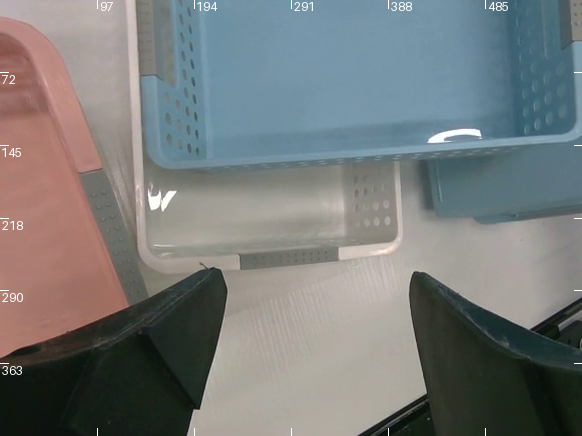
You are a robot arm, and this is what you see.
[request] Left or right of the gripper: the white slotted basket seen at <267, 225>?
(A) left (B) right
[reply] (A)
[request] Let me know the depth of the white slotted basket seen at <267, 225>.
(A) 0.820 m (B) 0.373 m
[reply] (B)
